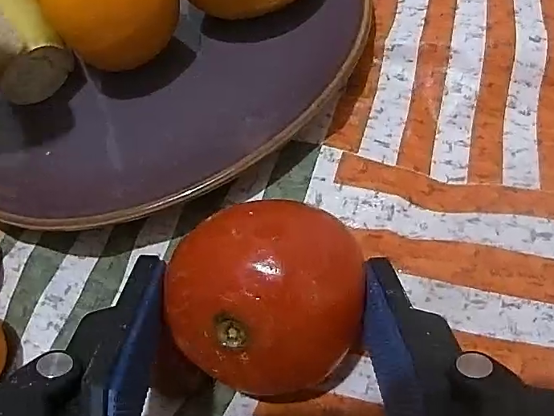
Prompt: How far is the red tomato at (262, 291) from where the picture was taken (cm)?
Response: The depth of the red tomato at (262, 291) is 9.5 centimeters.

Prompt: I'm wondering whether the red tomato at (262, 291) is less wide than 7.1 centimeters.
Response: Yes.

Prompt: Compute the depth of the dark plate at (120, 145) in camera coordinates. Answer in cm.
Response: The z-distance from the camera to the dark plate at (120, 145) is 17.4 centimeters.

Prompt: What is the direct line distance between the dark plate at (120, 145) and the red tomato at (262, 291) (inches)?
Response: The Euclidean distance from the dark plate at (120, 145) to the red tomato at (262, 291) measures 3.9 inches.

